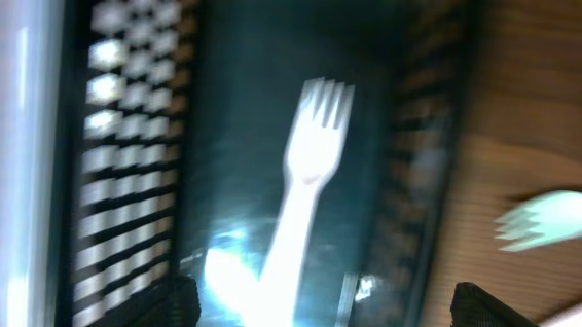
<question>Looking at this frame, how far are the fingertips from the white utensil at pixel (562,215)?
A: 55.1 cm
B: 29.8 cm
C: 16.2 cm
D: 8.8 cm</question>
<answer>C</answer>
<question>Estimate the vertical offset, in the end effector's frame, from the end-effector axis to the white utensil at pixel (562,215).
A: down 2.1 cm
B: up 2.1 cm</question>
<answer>A</answer>
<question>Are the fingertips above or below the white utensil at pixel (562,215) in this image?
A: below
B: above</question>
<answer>A</answer>
